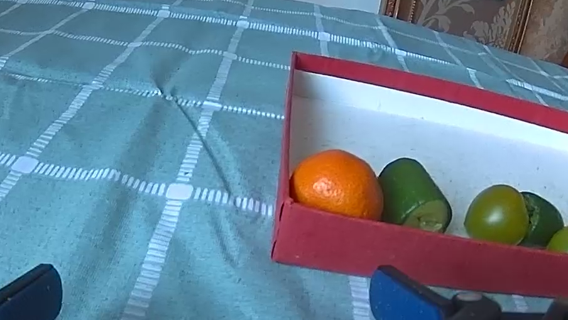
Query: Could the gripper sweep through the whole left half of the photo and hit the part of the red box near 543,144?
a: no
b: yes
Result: a
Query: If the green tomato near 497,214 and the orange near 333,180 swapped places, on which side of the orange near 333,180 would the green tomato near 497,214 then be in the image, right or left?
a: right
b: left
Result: b
